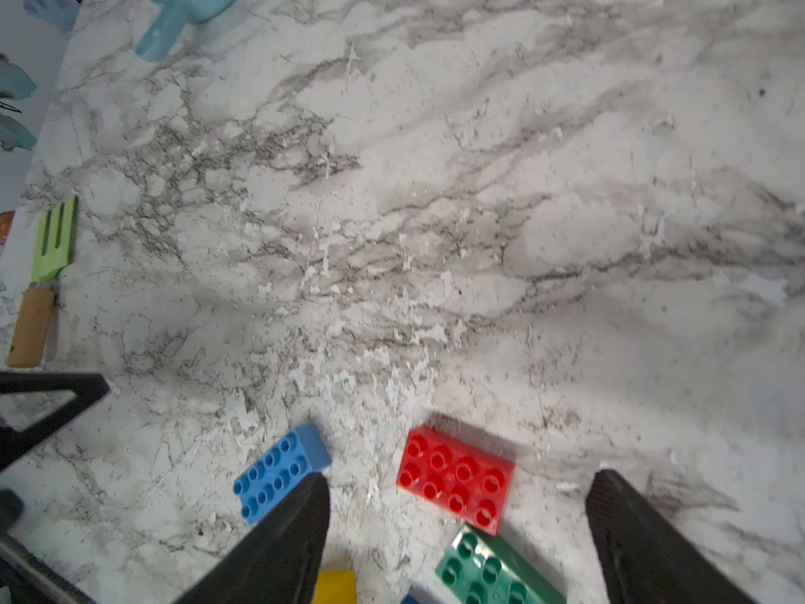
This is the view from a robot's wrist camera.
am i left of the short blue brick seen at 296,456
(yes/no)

no

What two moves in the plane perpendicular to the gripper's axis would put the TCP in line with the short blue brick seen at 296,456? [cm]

left 11, down 10

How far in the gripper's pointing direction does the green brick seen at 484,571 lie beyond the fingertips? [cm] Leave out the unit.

4

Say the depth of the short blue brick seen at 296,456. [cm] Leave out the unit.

23

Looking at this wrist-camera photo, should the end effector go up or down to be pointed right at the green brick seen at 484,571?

down

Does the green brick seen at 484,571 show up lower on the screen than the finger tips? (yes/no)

yes

